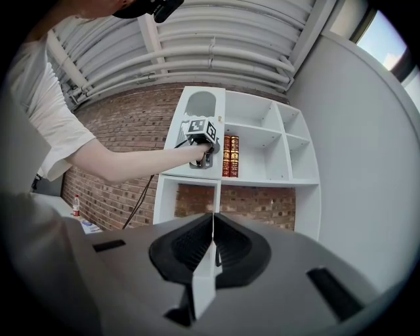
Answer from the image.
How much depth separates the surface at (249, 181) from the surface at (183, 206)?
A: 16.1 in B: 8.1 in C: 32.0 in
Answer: B
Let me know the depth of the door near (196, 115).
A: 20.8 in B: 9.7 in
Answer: A
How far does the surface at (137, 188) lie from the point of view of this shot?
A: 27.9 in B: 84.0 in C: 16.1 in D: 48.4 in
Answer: A
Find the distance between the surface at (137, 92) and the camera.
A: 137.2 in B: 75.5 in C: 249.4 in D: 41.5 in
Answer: D
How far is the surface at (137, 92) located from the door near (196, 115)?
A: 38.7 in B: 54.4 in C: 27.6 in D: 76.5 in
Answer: B
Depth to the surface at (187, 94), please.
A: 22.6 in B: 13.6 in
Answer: A
